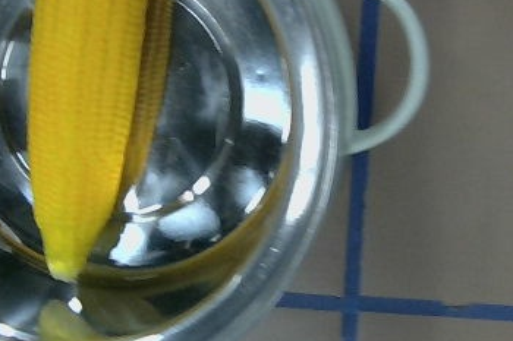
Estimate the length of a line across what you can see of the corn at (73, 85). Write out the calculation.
Physical size ~ 4.7 cm
Edges: (30, 81), (135, 91)
Size in the image = sqrt((135 - 30)**2 + (91 - 81)**2) = 105 px
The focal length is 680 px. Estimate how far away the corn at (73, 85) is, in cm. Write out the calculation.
Distance from the camera = focal length * physical size / size in the image = 680 * 4.7 / 105 = 30.4 cm
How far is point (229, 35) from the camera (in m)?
0.36
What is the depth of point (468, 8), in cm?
37.8
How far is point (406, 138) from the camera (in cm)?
39.2
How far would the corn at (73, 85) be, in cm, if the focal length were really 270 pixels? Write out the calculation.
Distance from the camera = focal length * physical size / size in the image = 270 * 4.7 / 105 = 12.1 cm
